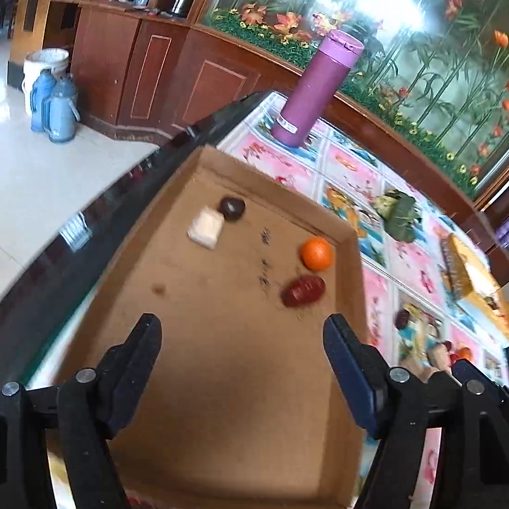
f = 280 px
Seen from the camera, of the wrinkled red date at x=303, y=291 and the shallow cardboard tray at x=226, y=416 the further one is the wrinkled red date.
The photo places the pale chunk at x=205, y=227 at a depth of 9.2 in.
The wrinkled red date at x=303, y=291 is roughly 1.0 in across.
